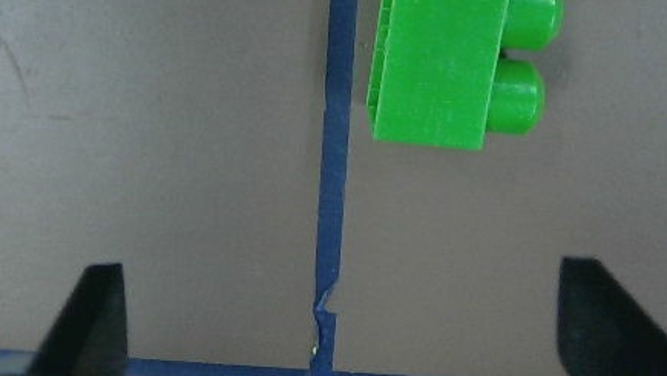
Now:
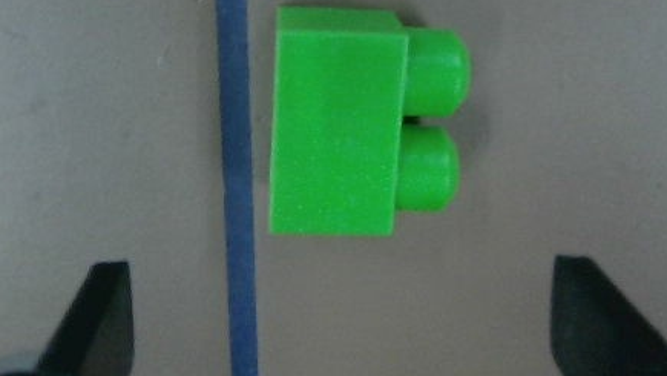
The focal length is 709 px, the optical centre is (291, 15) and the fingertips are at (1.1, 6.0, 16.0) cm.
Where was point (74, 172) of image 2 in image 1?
[193, 80]
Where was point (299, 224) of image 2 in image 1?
[400, 133]
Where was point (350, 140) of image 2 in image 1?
[452, 63]
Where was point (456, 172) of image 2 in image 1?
[541, 101]
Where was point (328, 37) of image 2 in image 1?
out of view
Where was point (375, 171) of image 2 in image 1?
[472, 92]
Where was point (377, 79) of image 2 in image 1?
[482, 11]
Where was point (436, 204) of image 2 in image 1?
[522, 128]
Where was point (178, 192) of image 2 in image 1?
[284, 105]
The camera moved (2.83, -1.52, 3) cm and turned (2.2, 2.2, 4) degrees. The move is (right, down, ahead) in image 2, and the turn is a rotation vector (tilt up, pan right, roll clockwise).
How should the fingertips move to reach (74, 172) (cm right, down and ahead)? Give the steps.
Match in image 1: (193, 80)
Lens distortion: small
Without the rotation = (193, 80) rotated by (-2.2, -2.2, -4) degrees = (170, 116)
Parallax in x = 170 − 74 = 96 px
Pixels from centre = 170 − 291 = -121 px
Depth = (focal length × move right − pixels from centre × move ahead) / parallax = (709 × 2.83 − (-121) × 3) / 96 = (2006.47 − (-363)) / 96 = 2369.47 / 96 = 24.7 cm
Right of the camera = (x − centre x) × depth / focal length = (74 − 291) × 24.7 / 709 = -7.6 cm
Down from the camera = (y − centre y) × depth / focal length = (172 − 15) × 24.7 / 709 = 5.5 cm
Offset = (right, down, depth) − fingertips = (-7.6, 5.5, 24.7) − (1.1, 6.0, 16.0) = (-8.7, -0.5, 8.7) cm
Between the fingers? no
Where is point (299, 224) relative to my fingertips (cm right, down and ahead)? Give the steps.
Match in image 1: (400, 133)
Lens distortion: small
Without the rotation = (400, 133) rotated by (-2.2, -2.2, -4) degrees = (382, 153)
Parallax in x = 382 − 299 = 83 px
Pixels from centre = 382 − 291 = 91 px
Depth = (focal length × move right − pixels from centre × move ahead) / parallax = (709 × 2.83 − 91 × 3) / 83 = (2006.47 − 273) / 83 = 1733.47 / 83 = 20.9 cm
Right of the camera = (x − centre x) × depth / focal length = (299 − 291) × 20.9 / 709 = 0.2 cm
Down from the camera = (y − centre y) × depth / focal length = (224 − 15) × 20.9 / 709 = 6.2 cm
Offset = (right, down, depth) − fingertips = (0.2, 6.2, 20.9) − (1.1, 6.0, 16.0) = (-0.9, 0.2, 4.9) cm
Between the fingers? no
